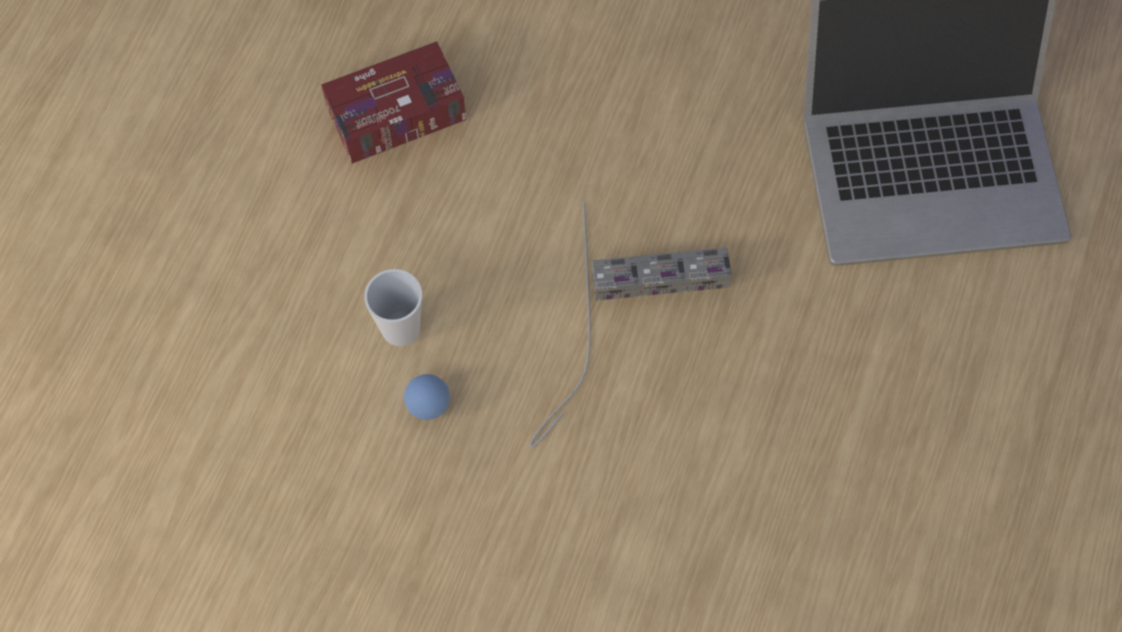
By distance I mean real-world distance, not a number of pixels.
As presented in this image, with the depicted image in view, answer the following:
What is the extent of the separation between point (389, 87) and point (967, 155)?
769 mm

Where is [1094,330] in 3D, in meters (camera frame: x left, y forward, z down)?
(-0.680, 2.093, 0.018)

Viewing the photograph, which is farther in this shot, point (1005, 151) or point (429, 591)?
point (1005, 151)

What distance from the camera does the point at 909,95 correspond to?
7.170 ft

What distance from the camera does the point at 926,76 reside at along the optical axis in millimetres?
2167

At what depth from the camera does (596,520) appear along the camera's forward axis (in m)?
1.994

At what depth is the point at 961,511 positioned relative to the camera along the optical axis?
6.560ft

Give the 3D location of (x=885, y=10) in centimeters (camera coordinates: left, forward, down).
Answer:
(-41.4, 209.2, -38.9)

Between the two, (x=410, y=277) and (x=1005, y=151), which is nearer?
(x=410, y=277)

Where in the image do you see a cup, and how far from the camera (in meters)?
(395, 303), 2.079 meters

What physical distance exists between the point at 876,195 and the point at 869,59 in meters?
0.176

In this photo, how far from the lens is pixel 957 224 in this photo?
7.014ft

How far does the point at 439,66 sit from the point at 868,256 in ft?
2.015

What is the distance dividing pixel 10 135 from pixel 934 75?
4.047 feet

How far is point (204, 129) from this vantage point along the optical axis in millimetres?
2206

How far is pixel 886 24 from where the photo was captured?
2106mm

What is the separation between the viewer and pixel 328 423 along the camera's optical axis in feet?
6.703

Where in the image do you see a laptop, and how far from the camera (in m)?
[930,127], 2.193 m
